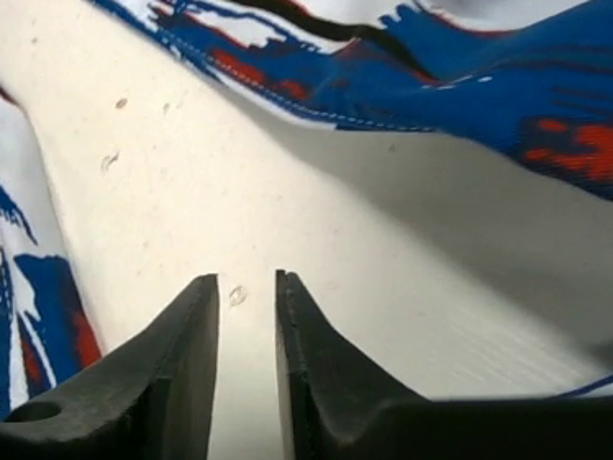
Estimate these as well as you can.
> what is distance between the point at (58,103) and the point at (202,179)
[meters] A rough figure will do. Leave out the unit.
0.09
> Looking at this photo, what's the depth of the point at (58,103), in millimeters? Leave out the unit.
303
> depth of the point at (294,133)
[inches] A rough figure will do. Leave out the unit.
10
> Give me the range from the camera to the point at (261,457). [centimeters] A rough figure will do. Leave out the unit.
24
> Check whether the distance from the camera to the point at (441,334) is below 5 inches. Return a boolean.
False
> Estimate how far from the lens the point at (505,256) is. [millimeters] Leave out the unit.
225
